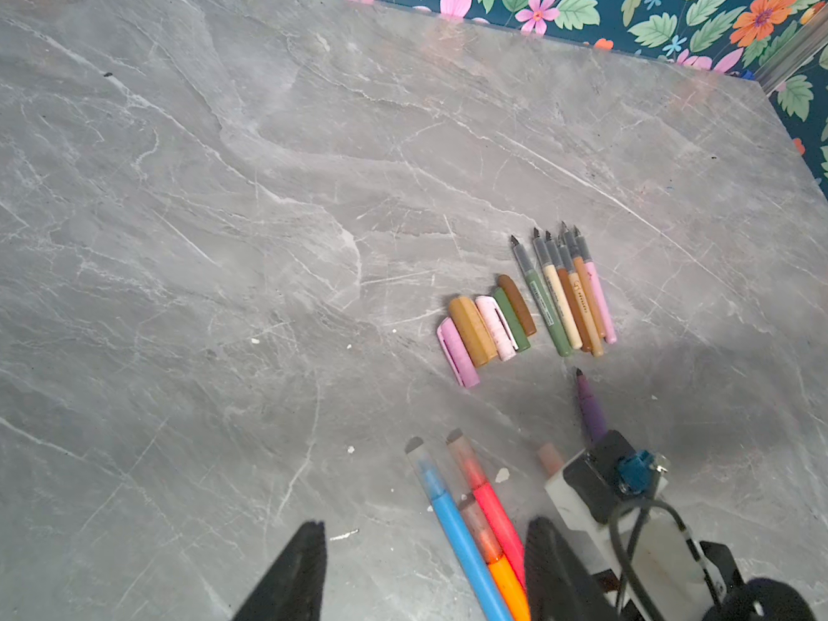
Question: Sweeping your gaze from the left side of the picture, which of the red pen located at (460, 445) or the purple marker located at (593, 416) would you notice later?
Answer: the purple marker

Question: Cropping away the upper part of the picture bit by bit, which of the blue pen located at (476, 572) or the red pen located at (460, 445) is the last to remain?
Answer: the blue pen

Question: Which way in the image should the purple marker located at (593, 416) be dragged so it ends up nearer the red pen located at (460, 445), right or left?
Answer: left

